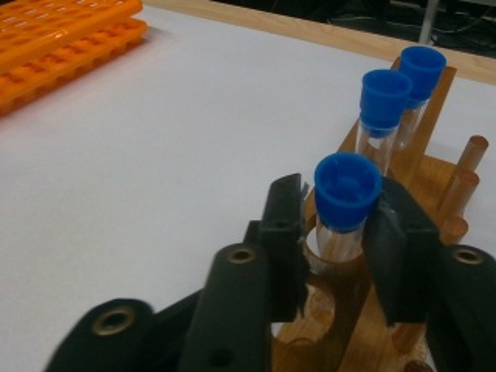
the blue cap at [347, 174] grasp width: 1.6 cm.
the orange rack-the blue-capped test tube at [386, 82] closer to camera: The blue-capped test tube.
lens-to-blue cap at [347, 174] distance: 8.6 cm.
